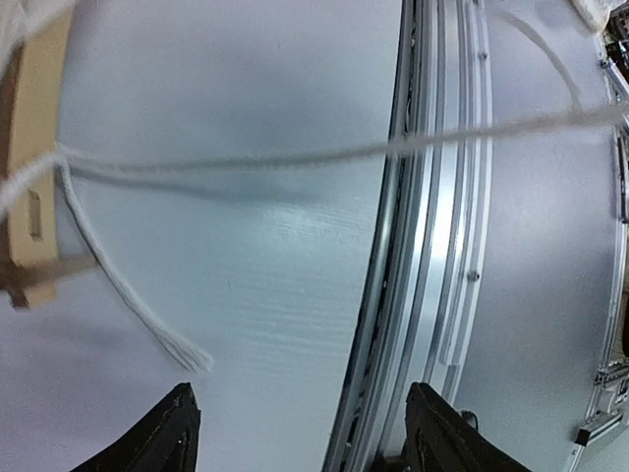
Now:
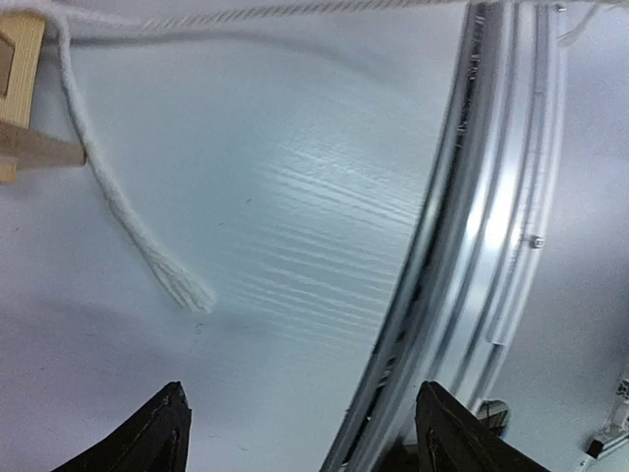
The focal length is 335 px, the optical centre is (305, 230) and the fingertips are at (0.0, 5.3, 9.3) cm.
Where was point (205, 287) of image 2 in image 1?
[204, 352]
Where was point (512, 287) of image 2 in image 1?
[458, 316]
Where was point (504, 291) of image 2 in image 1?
[451, 320]
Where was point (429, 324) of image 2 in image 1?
[389, 356]
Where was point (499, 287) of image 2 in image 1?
[446, 318]
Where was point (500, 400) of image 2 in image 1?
[469, 411]
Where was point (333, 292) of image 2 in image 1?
[306, 344]
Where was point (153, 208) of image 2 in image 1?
[156, 298]
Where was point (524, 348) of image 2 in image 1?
[480, 364]
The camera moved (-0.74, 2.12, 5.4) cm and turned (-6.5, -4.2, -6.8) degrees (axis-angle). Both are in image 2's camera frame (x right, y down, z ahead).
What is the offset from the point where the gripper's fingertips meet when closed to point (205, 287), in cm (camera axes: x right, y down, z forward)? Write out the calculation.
Same point in image 1: (204, 352)
Lens distortion: too large to triangulate
Depth ≈ 17.5 cm
Right of the camera ≈ -5.4 cm
Down from the camera ≈ 3.1 cm
From the fingertips = (right, down, depth) - fingertips = (-5.4, 3.1, 17.5) - (0.0, 5.3, 9.3) = (-5.4, -2.2, 8.2) cm
If I closed now, would that point be between the fingertips? no
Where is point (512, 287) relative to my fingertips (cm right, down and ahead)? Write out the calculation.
Same point in image 1: (458, 316)
Lens distortion: too large to triangulate
Depth ≈ 22.1 cm
Right of the camera ≈ 15.9 cm
Down from the camera ≈ 4.4 cm
From the fingertips = (right, down, depth) - fingertips = (15.9, 4.4, 22.1) - (0.0, 5.3, 9.3) = (15.9, -0.9, 12.8) cm
If I closed now, would that point be between the fingertips? no
